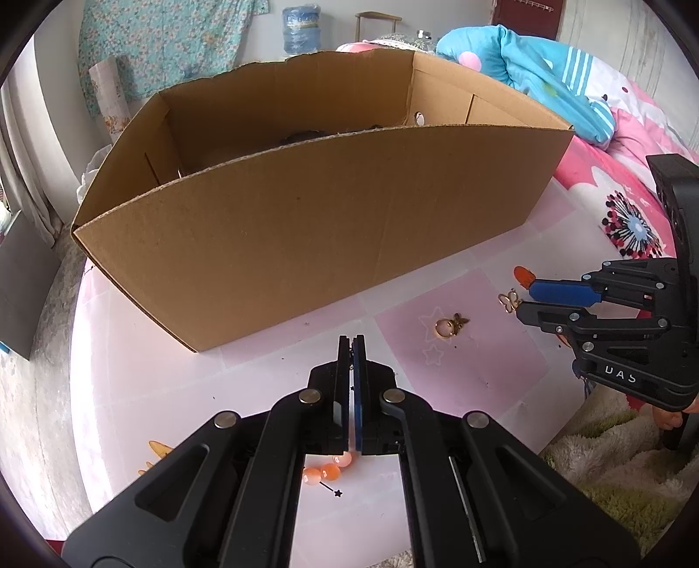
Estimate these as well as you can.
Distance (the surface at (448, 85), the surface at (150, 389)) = 0.372 m.
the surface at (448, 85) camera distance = 0.219 m.
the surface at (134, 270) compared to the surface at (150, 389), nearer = The surface at (134, 270).
